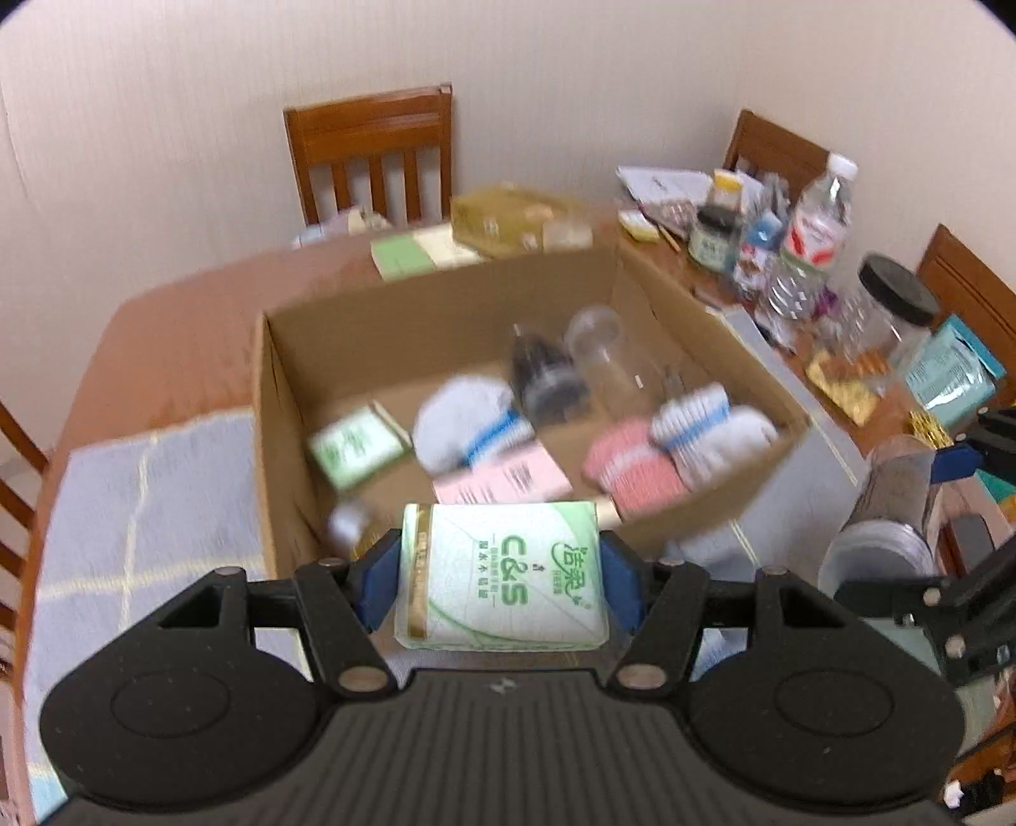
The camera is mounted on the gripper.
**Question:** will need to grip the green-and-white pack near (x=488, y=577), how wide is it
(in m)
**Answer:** 0.057 m.

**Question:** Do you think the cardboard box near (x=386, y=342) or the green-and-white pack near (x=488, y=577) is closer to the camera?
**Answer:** The green-and-white pack.

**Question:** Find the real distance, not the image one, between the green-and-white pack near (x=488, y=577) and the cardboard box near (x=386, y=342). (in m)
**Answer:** 0.259 m.

